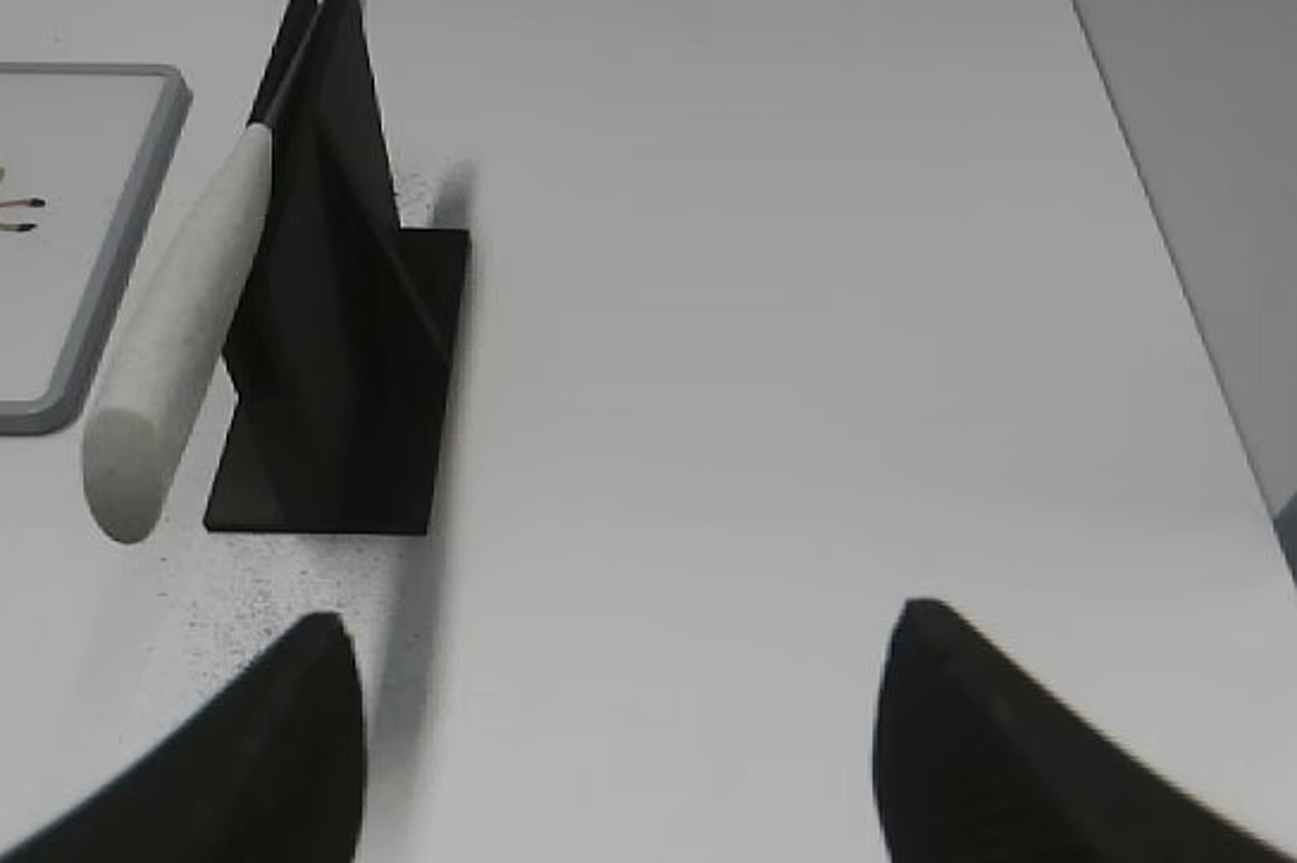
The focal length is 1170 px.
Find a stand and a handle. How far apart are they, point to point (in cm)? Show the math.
Stand: at (349, 311), depth ≈ 40.6 cm
Handle: at (170, 358), depth ≈ 26.8 cm
Difference across the image ≈ 2.9 cm
Depth difference = 40.6 − 26.8 = 13.8 cm
Distance = √(difference across the image² + depth difference²) = √(2.9² + 13.8²) = 14.1 cm
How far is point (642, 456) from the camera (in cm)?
43.2
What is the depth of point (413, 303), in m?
0.428
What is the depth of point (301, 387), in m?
0.354
